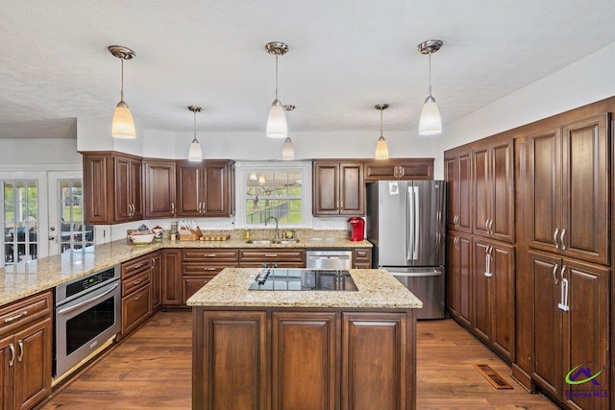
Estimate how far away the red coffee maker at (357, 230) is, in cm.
459.8
